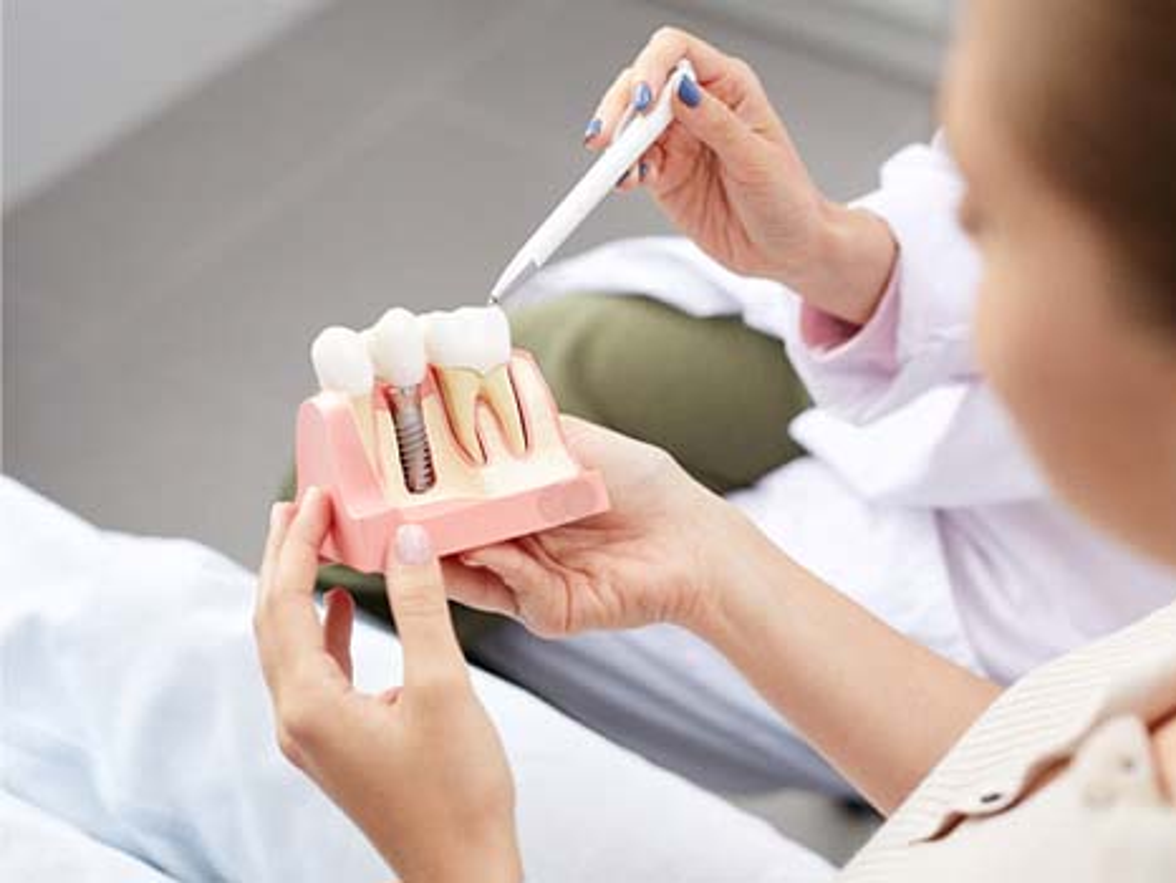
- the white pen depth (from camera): 931 millimetres
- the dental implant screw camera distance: 898 millimetres
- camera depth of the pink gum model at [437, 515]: 881 millimetres
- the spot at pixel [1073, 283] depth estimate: 642 millimetres
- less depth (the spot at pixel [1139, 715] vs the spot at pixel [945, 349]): The spot at pixel [1139, 715]
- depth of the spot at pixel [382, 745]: 811 millimetres
